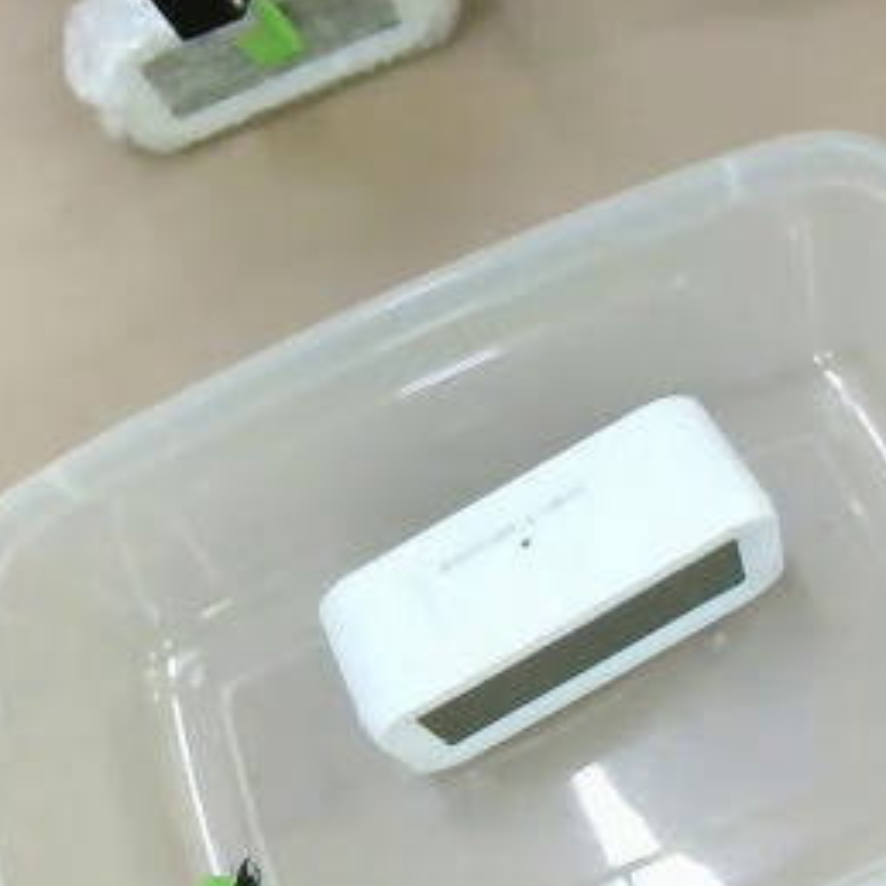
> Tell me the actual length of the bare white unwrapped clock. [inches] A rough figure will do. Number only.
5
